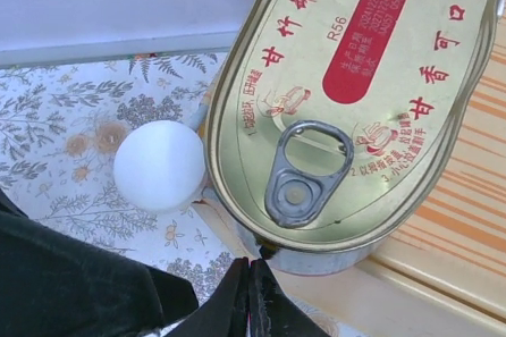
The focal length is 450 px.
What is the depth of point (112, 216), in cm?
50.1
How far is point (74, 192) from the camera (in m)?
0.515
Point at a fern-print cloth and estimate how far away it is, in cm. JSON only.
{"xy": [48, 128], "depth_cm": 54.3}
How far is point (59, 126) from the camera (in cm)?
54.2
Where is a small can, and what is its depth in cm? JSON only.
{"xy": [357, 58], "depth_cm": 14.1}
